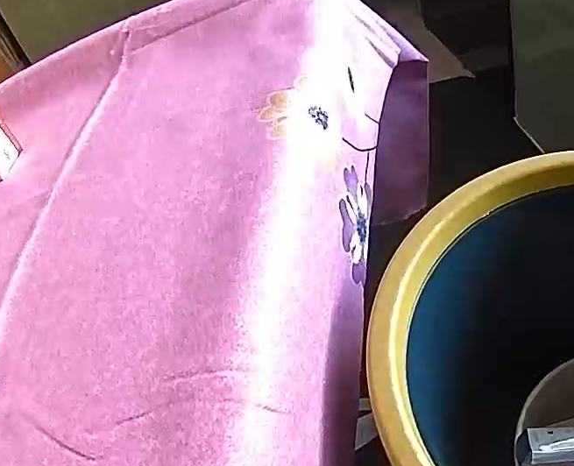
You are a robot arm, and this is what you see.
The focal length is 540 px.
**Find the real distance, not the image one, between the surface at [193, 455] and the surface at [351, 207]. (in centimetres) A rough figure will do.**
17cm

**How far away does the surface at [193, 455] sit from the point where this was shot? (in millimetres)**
162mm

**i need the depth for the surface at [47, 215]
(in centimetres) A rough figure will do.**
31cm

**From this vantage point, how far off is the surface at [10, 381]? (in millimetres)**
223mm

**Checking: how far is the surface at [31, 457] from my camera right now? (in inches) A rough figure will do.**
7in

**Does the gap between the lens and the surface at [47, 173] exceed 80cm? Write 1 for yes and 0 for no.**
0

